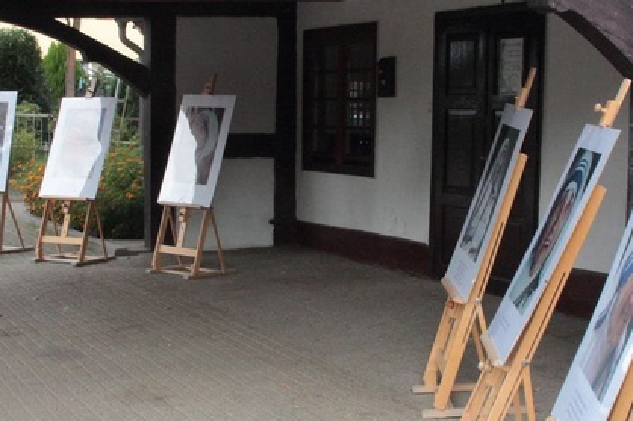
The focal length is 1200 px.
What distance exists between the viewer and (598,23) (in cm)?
542

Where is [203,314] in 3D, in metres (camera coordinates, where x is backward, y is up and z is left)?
(-9.35, -0.81, 0.88)

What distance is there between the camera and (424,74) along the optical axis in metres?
10.5

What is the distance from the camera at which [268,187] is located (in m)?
12.8

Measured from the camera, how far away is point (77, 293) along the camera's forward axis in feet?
34.2

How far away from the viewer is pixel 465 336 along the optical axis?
20.2ft

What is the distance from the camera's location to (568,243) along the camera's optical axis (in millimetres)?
4391

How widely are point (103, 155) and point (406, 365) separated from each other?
17.8 ft

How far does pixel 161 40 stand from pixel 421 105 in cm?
307

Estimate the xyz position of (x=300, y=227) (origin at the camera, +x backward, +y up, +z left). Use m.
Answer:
(-12.77, -0.19, 0.17)

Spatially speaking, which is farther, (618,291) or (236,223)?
(236,223)

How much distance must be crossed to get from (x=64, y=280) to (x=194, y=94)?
2239 mm

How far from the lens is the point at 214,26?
12.4 metres

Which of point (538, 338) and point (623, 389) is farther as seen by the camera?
point (538, 338)

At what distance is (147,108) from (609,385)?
31.0 ft

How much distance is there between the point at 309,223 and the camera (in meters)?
12.6

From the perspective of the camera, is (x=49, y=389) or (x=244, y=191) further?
(x=244, y=191)

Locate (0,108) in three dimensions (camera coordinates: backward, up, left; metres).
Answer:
(-13.19, 1.12, 3.45)

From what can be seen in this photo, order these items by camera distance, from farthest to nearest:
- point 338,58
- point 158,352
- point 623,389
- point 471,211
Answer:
1. point 338,58
2. point 158,352
3. point 471,211
4. point 623,389

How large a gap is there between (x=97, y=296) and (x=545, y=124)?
403cm

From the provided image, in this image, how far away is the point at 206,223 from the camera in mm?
10984

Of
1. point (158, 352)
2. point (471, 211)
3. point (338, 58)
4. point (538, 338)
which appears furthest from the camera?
point (338, 58)

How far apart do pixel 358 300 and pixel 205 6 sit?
3960 mm
